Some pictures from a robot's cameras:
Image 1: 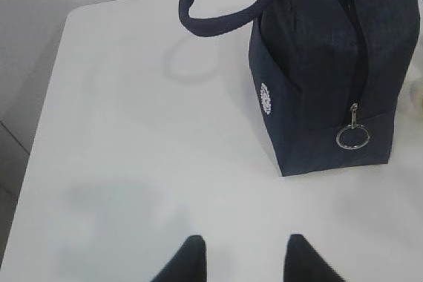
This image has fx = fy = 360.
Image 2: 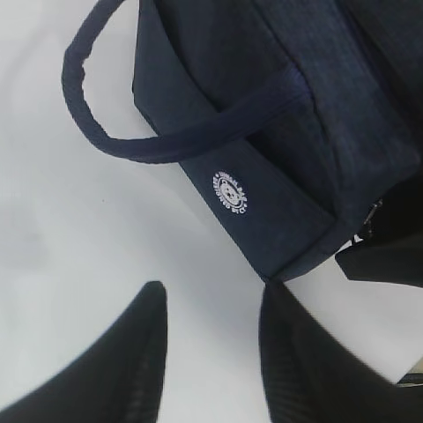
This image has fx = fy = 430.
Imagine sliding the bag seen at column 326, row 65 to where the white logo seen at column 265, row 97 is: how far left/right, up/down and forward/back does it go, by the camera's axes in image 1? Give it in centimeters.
4.6 cm left, 1.0 cm down and 9.8 cm forward
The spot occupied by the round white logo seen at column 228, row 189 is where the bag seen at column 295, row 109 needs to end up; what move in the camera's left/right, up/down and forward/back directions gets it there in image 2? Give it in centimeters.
1.9 cm left, 2.7 cm down and 9.3 cm forward
